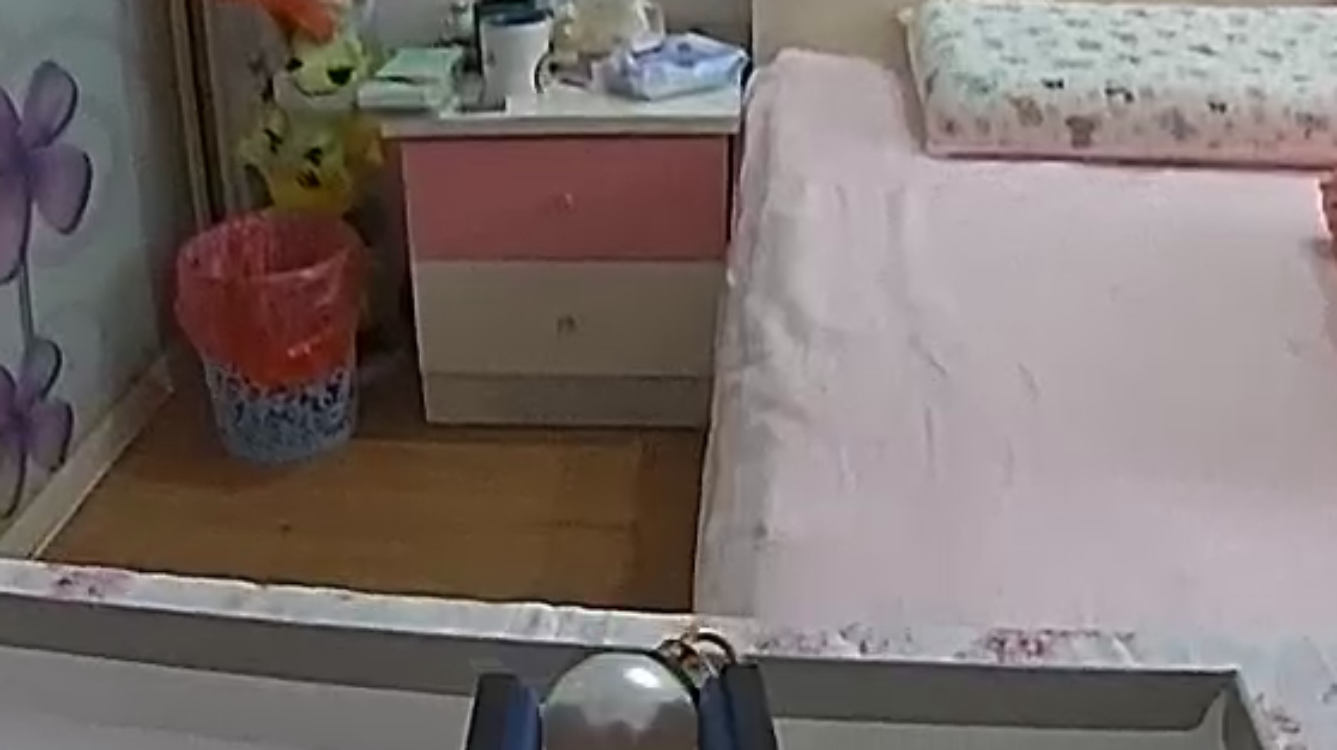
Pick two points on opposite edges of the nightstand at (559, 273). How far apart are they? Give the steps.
Real size ≈ 45.8 cm
Edges: (559, 89), (559, 422)
Apparent size = 422 - 89 = 333 px
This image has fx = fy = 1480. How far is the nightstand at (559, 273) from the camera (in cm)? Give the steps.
Depth = focal length · real size / apparent size = 1480 · 45.8 / 333 = 203.6 cm
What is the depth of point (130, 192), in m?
2.082
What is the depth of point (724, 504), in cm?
107.7
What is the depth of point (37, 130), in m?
1.793
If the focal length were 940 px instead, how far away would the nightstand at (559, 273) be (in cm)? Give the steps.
Depth = focal length · real size / apparent size = 940 · 45.8 / 333 = 129.3 cm
